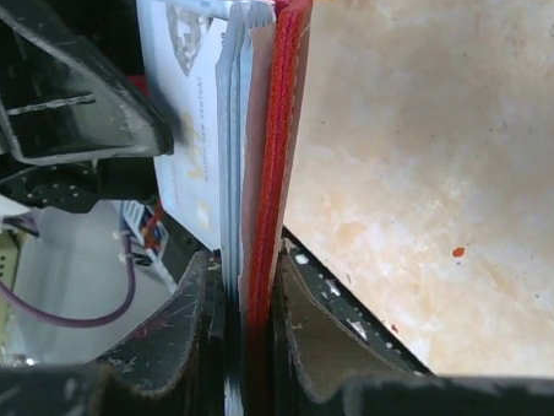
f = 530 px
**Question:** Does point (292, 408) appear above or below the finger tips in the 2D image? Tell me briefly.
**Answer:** In the 2D image, point (292, 408) is below the finger tips.

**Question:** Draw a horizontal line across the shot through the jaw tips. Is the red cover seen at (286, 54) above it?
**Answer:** Yes.

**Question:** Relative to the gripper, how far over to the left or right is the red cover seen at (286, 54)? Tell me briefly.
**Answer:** About 8 millimeters to the right, I think.

